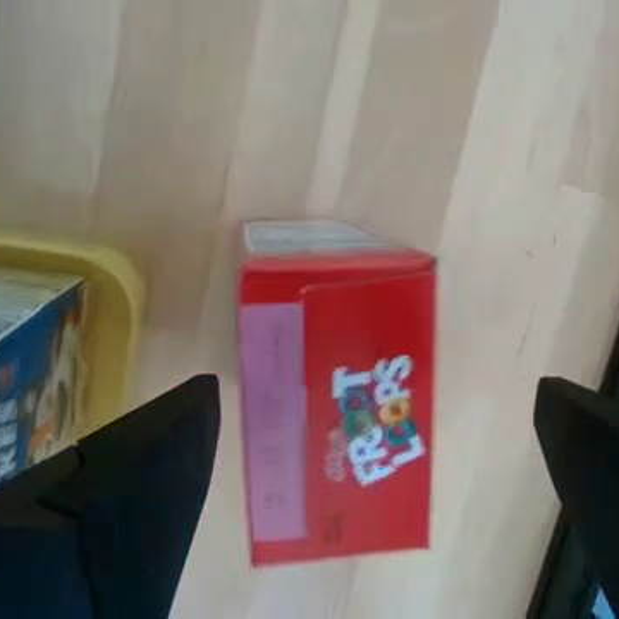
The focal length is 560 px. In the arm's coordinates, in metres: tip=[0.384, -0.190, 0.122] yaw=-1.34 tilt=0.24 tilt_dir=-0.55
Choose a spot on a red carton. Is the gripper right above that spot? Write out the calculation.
Red carton: at (336, 289)
Spot straight below the gripper: (372, 385)
Gap right in the picture ≈ -0.007 m
Gap up in the picture ≈ 0.021 m
Picture right, in the arm's axes = (cos(yaw), sin(yaw)) = (cos(-1.34), sin(-1.34)) = (0.229, -0.973)
Picture up, in the arm's axes = (-sin(yaw), cos(yaw)) = (0.973, 0.229)
Move = gap right × picture right + gap up × picture up = -0.007 × (0.229, -0.973) + 0.021 × (0.973, 0.229) = (0.019, 0.012) m
Goal = tip + move = (0.384, -0.190) + (0.019, 0.012) = (0.403, -0.178) m
Length of the move = √(0.019² + 0.012²) = 0.022 m
Lined up (within 0.02 m)? 0.022 ≥ 0.02, so no
